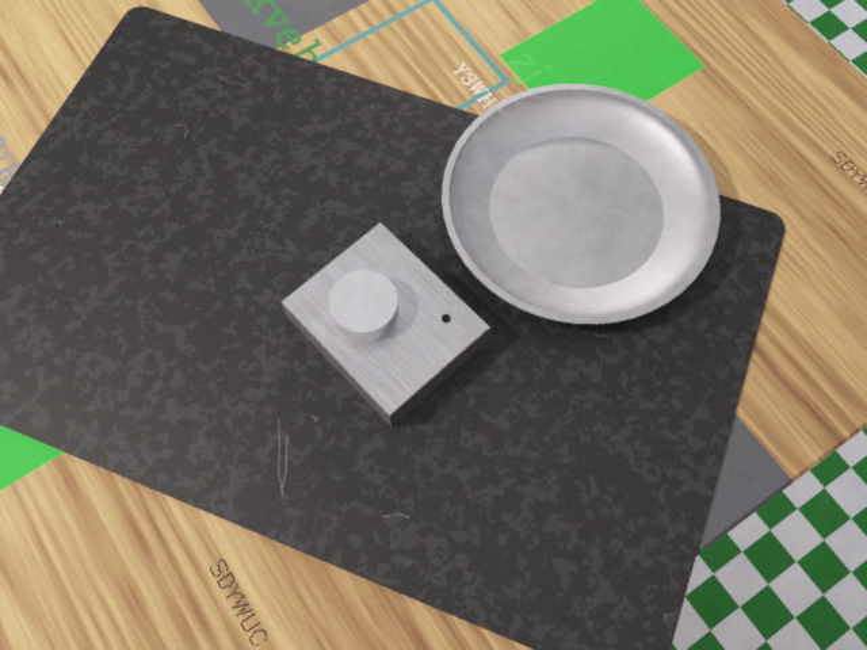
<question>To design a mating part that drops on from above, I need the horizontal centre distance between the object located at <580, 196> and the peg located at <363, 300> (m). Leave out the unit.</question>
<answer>0.128</answer>
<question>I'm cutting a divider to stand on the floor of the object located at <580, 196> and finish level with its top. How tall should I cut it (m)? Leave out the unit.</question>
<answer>0.014</answer>
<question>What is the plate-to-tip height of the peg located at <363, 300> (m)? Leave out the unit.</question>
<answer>0.011</answer>
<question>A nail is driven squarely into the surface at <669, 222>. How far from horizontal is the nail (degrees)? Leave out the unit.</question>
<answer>73</answer>
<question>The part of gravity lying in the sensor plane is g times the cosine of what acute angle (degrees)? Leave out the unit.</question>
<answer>67</answer>
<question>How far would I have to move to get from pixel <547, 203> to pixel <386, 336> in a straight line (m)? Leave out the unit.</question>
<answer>0.119</answer>
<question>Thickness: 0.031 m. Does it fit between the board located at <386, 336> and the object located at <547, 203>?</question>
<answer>no</answer>
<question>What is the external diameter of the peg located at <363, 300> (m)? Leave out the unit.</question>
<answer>0.033</answer>
